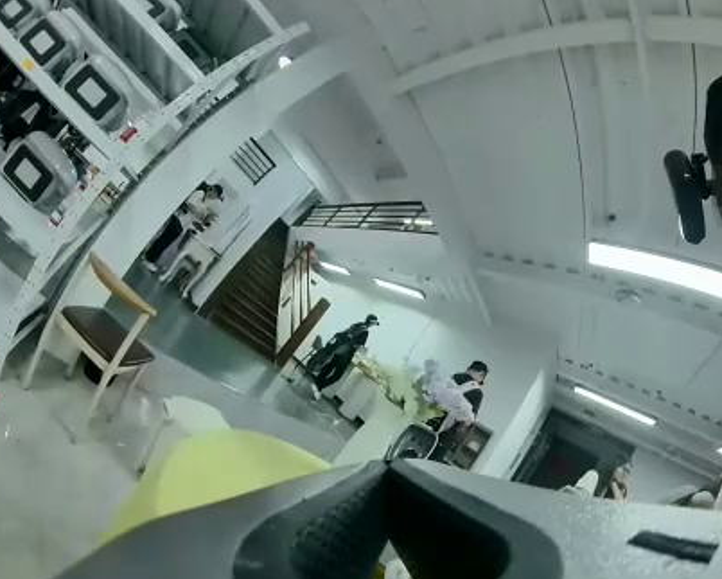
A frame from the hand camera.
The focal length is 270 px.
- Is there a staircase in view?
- Yes, there is a staircase.
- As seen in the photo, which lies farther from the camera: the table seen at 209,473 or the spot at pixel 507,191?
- The spot at pixel 507,191.
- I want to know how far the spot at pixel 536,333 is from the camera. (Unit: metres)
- 3.48 m.
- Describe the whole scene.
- The view is tilted and shows a bright room with several people in the background, a staircase and long ceiling lights. A wooden-backed chair with a dark seat stands on the left, below metal shelving that holds rows of similar pale items with dark square frames. Dark gripper parts and something yellow-green fill the bottom of the picture, with pale flowers further back.
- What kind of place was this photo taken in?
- It is a large indoor space with white walls, a high white ceiling and a smooth grey floor.
